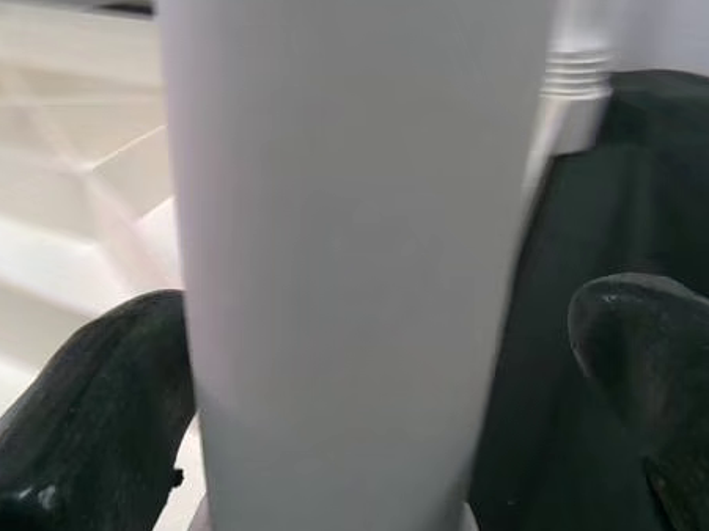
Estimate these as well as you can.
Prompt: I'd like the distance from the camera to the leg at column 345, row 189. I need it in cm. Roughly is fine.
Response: Its depth is about 6 cm.

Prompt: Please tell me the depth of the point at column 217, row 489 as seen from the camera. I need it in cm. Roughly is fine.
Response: Somewhere near 8 cm.

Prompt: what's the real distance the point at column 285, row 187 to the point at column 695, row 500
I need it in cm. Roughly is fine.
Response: Estimated: 6 cm.

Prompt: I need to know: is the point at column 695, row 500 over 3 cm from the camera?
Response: Yes

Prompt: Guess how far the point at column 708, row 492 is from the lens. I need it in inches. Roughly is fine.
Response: 3 in.

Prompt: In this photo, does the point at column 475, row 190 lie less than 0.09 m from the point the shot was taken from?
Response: Yes

